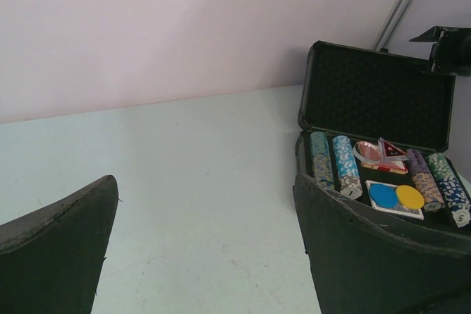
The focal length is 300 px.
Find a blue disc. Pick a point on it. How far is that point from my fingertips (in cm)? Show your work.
Where the fingertips would meet: pixel (205, 182), depth ≈ 14.9 cm
Blue disc: pixel (381, 192), depth ≈ 56.0 cm
Ahead = object depth − fingertip depth = 56.0 − 14.9 = 41.1 cm
Right of the fingertips ≈ 32.5 cm
Down from the fingertips ≈ 6.9 cm
Straight-line distance = √(ahead² + right² + down²) = √(41.1² + 32.5² + 6.9²) = 52.8 cm
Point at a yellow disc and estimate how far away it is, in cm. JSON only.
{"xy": [411, 199], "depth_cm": 55.5}
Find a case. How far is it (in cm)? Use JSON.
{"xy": [371, 99], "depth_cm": 67.7}
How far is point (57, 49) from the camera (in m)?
0.593
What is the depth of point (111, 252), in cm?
49.0
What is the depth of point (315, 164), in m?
0.594
